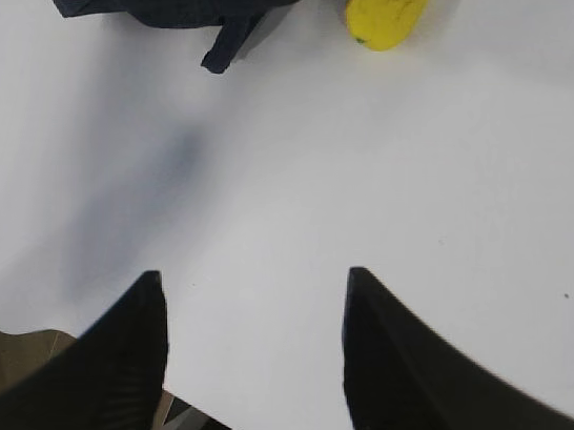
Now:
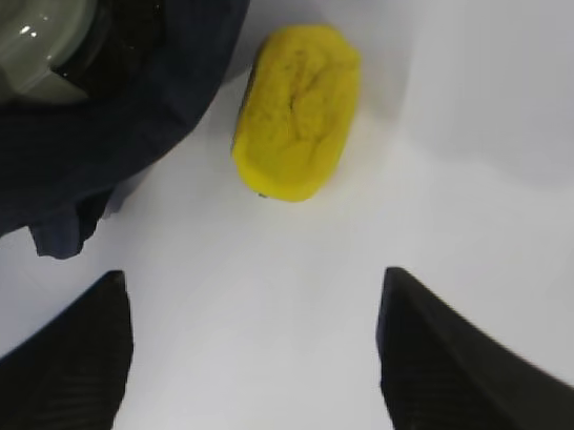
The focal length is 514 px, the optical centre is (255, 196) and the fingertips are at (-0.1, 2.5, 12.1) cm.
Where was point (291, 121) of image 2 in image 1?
out of view
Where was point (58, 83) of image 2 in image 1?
out of view
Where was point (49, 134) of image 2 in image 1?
out of view
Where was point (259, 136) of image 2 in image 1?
out of view
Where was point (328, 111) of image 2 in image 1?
out of view
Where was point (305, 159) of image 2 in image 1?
[395, 16]
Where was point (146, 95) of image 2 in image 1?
out of view
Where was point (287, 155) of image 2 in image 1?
[384, 10]
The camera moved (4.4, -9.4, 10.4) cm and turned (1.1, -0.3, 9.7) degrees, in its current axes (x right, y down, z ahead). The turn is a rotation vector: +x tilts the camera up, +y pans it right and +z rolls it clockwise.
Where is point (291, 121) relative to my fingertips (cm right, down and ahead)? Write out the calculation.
In image 1: out of view, so can't triangulate
Depth by eye: about 18.2 cm
Right of the camera = (x - centre x) * depth / focal length = (291 - 255) * 18.2 / 514 = 1.3 cm
Down from the camera = (y - centre y) * depth / focal length = (121 - 196) * 18.2 / 514 = -2.7 cm
Offset = (right, down, depth) - fingertips = (1.3, -2.7, 18.2) - (-0.1, 2.5, 12.1) = (1.4, -5.2, 6.1) cm
Is that point where the fingertips would close? no
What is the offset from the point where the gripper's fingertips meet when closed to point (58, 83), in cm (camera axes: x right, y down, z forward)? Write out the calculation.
In image 1: out of view, so can't triangulate
Depth by eye: about 19.2 cm
Right of the camera = (x - centre x) * depth / focal length = (58 - 255) * 19.2 / 514 = -7.4 cm
Down from the camera = (y - centre y) * depth / focal length = (83 - 196) * 19.2 / 514 = -4.2 cm
Offset = (right, down, depth) - fingertips = (-7.4, -4.2, 19.2) - (-0.1, 2.5, 12.1) = (-7.3, -6.7, 7.1) cm
Is that point where the fingertips would close? no
